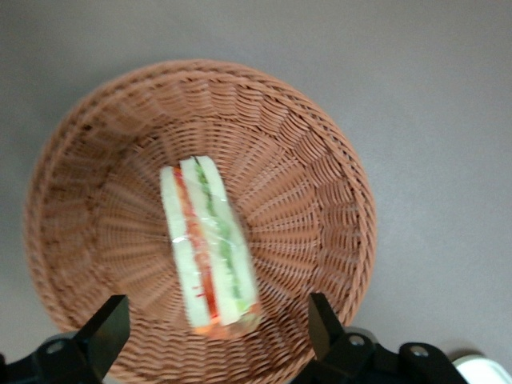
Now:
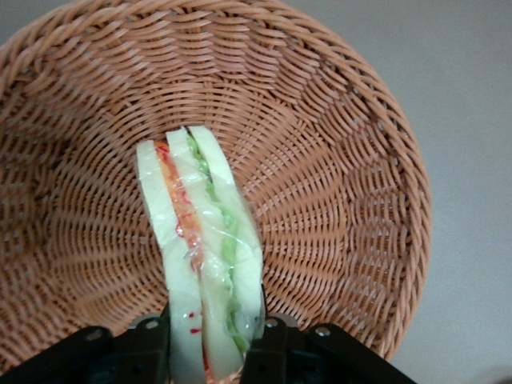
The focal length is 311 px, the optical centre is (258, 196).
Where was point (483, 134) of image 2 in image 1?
[432, 153]
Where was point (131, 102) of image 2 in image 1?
[154, 138]
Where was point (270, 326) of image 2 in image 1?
on the gripper
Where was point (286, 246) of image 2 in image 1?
[270, 243]
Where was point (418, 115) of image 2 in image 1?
[377, 139]
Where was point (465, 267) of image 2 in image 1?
[419, 259]
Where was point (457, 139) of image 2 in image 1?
[410, 158]
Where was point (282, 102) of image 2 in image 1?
[266, 134]
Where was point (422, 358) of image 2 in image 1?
[385, 331]
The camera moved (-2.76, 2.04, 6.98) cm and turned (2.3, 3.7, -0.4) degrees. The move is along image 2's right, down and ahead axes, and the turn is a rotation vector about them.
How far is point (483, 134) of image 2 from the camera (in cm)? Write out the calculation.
In image 1: (432, 153)
Lens distortion: small
Corrected for the turn = (432, 153) rotated by (-2.3, -3.7, 0.4) degrees = (406, 168)
Disparity in x = 406 − 483 = -77 px
Pixels from centre = 406 − 258 = 148 px
Depth = (focal length × move right − pixels from centre × move ahead) / disparity = (311 × (-2.76) − 148 × 6.98) / (-77) = (-858.36 − 1033.04) / (-77) = -1891.4 / (-77) = 24.6 cm
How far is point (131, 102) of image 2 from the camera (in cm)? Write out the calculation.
In image 1: (154, 138)
Lens distortion: small
Corrected for the turn = (154, 138) rotated by (-2.3, -3.7, 0.4) degrees = (132, 149)
Disparity in y = 149 − 102 = 47 px
Pixels from centre = 149 − 196 = -47 px
Depth = (focal length × move down − pixels from centre × move ahead) / disparity = (311 × 2.04 − (-47) × 6.98) / 47 = (634.44 − (-328.06)) / 47 = 962.5 / 47 = 20.5 cm
